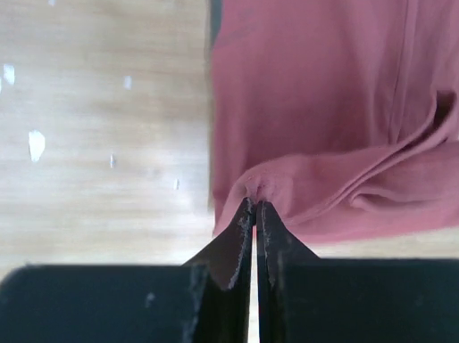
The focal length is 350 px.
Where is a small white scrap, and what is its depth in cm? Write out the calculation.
Location: (37, 141)
Edge pixels: (37, 130), (37, 161)
Span in the image = 161 - 130 = 31 px
Real span ≈ 2.1 cm
Depth = focal length · real span / span in the image = 350 · 2.1 / 31 = 23.7 cm
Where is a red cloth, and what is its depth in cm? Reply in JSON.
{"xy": [348, 47], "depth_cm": 24.3}
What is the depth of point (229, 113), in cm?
23.9
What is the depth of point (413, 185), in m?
0.213
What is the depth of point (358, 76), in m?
0.251
